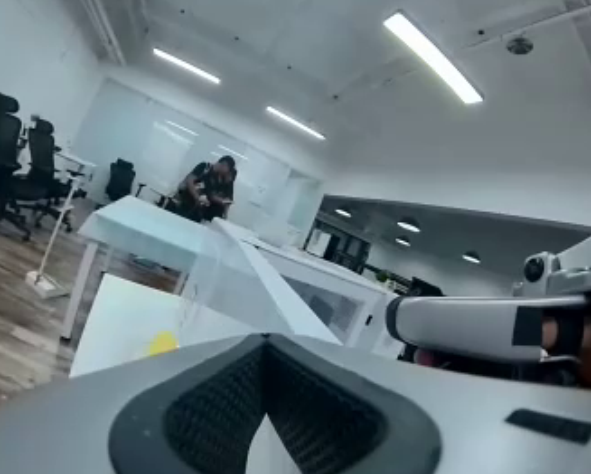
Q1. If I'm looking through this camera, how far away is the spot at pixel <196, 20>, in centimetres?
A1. 379.5 centimetres.

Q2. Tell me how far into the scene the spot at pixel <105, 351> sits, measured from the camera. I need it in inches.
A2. 14.9 inches.

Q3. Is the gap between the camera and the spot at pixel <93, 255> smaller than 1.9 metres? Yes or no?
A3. Yes.

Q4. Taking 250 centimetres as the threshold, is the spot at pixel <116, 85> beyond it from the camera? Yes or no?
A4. Yes.

